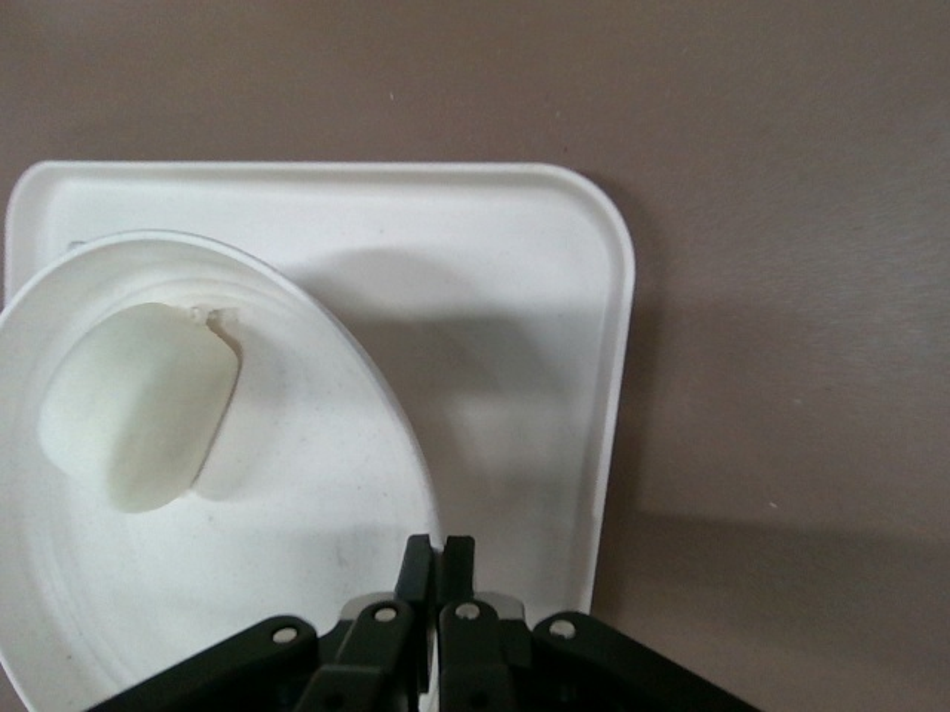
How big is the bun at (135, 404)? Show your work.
True span ~ 5.7 cm
Edge pixels: (93, 490), (183, 310)
Span in pixels = sqrt((183 - 93)**2 + (490 - 310)**2) = 201 px
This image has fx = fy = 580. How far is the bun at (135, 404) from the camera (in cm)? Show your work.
Distance from the camera = focal length * true span / span in pixels = 580 * 5.7 / 201 = 16.4 cm
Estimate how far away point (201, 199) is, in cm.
25.2
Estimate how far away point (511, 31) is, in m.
0.195
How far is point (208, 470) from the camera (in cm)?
19.1
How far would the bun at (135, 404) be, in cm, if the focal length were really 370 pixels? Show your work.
Distance from the camera = focal length * true span / span in pixels = 370 * 5.7 / 201 = 10.5 cm
